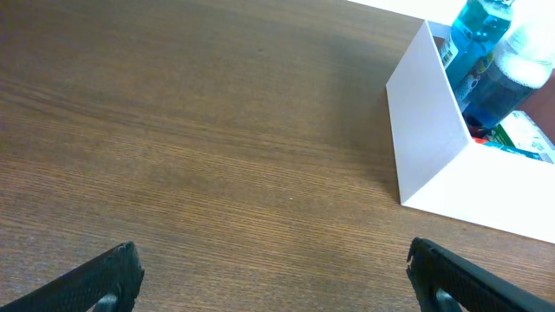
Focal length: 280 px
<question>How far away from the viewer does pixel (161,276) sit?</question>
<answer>Approximately 19.4 centimeters.</answer>
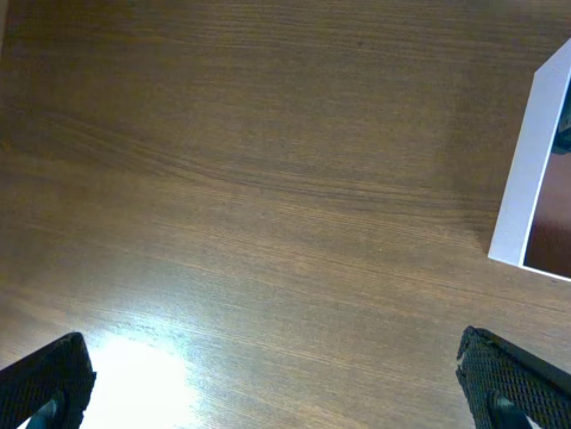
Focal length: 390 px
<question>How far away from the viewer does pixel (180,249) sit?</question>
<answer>Approximately 48.0 centimeters.</answer>
